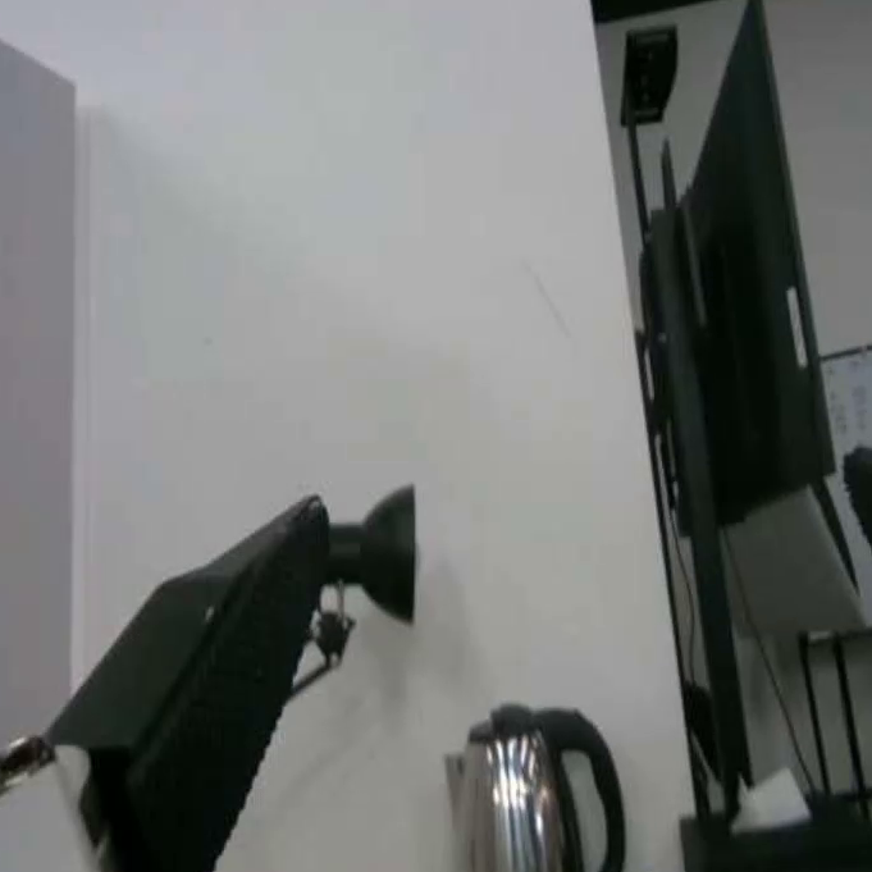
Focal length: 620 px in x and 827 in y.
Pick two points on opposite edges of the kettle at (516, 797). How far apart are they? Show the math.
Actual size ≈ 19.6 cm
Edges: (458, 799), (620, 794)
Size in the image = √((620 - 458)² + (799 - 794)²) = 162 px
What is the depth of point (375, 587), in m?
0.68
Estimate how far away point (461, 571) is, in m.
0.86
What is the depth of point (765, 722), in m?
2.80
